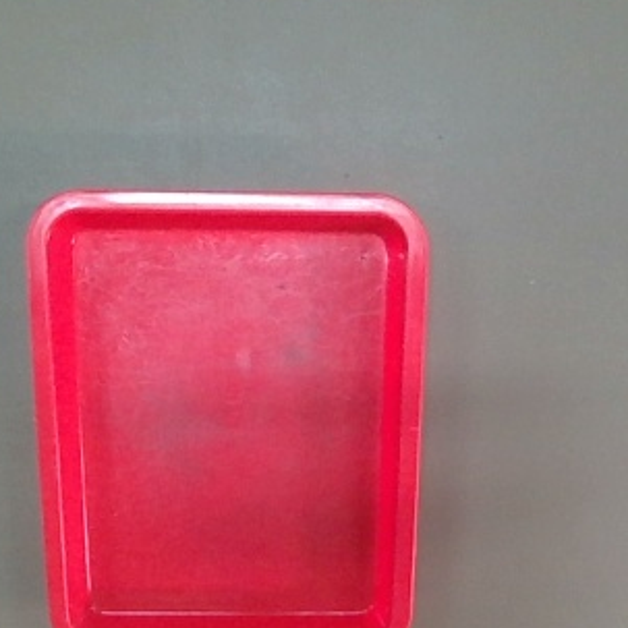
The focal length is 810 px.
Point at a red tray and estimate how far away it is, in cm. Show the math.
Position in the image: (229, 340)
Endpoints: (38, 425), (419, 425)
Apparent size = 419 − 38 = 381 px
Real size ≈ 26.4 cm
Distance = focal length × real size ÷ apparent size = 810 × 26.4 ÷ 381 = 56.1 cm
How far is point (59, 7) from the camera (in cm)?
51.8
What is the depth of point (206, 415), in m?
0.58
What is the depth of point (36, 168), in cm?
54.0
